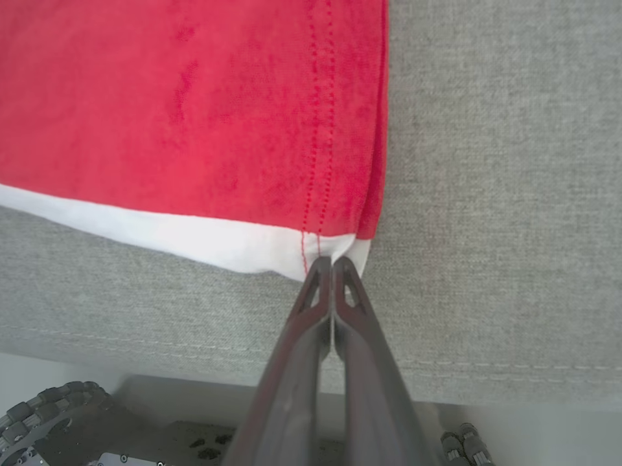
Prompt: What's the camera's distance to the spot at pixel (527,327), in metres? Return JSON.
Response: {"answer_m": 0.096}

Prompt: What depth would a depth sensor at the camera report for the spot at pixel (554,109), in metres? Return JSON.
Response: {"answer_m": 0.078}

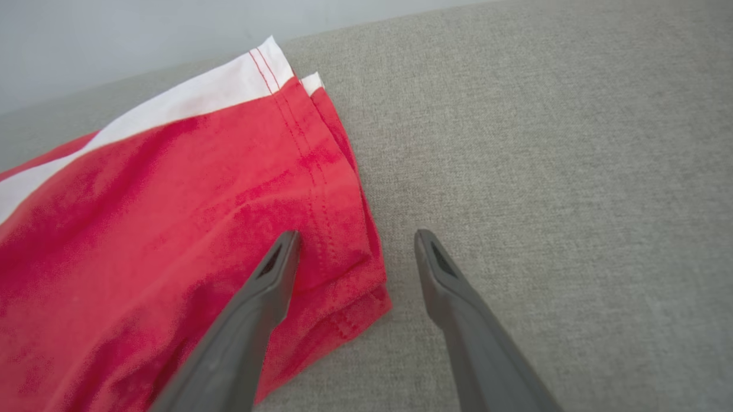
Prompt: What's the camera's distance to the spot at pixel (505,344), in metres? Return JSON.
Response: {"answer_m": 0.064}

Prompt: What depth would a depth sensor at the camera report for the spot at pixel (628,320), in metres? Return JSON.
Response: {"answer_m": 0.097}

